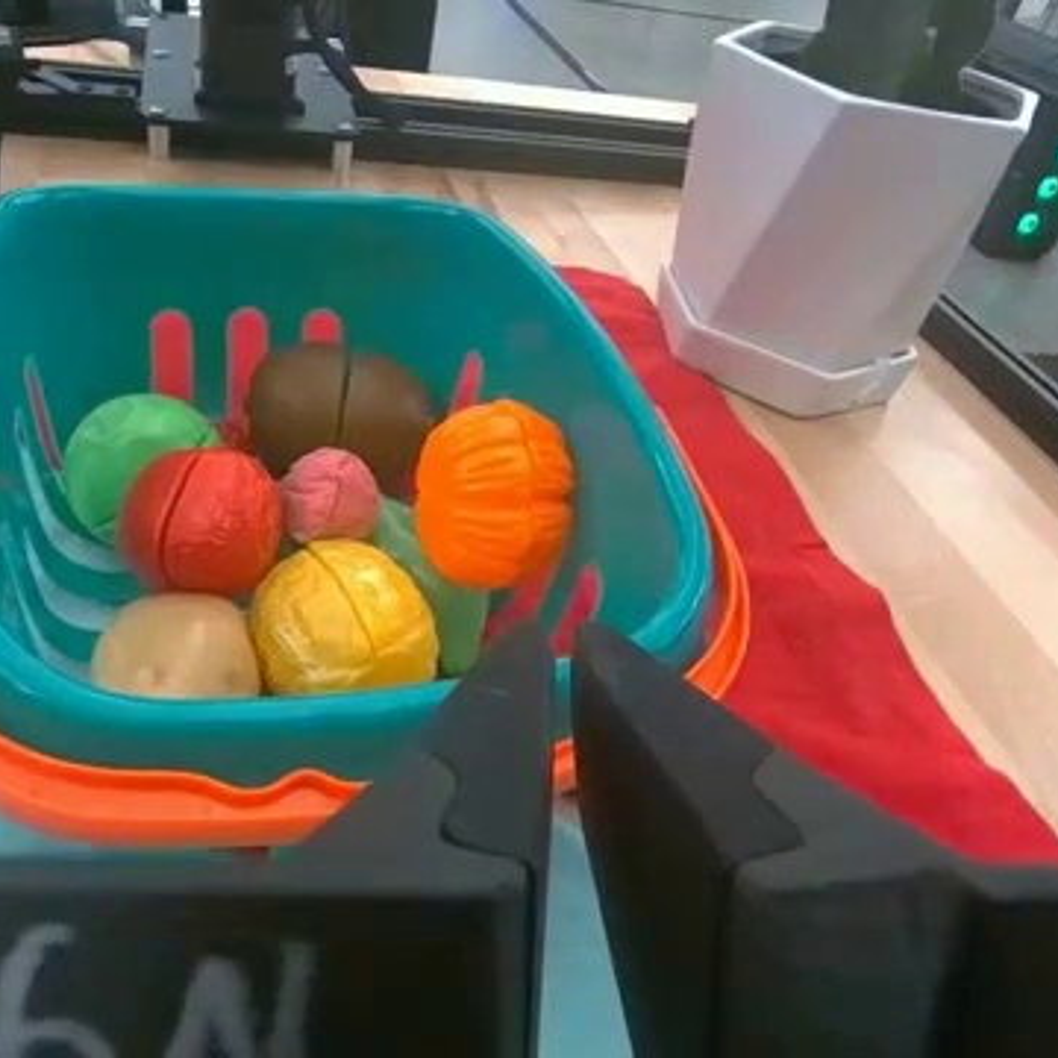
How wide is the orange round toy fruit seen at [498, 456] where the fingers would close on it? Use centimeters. Somewhere near 4.2 cm.
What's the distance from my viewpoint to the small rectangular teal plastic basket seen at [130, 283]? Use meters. The depth is 0.318 m.
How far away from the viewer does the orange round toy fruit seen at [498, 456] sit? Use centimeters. The orange round toy fruit seen at [498, 456] sits about 25.3 cm away.
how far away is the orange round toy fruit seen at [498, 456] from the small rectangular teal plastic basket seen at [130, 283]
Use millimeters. That's roughly 151 mm.
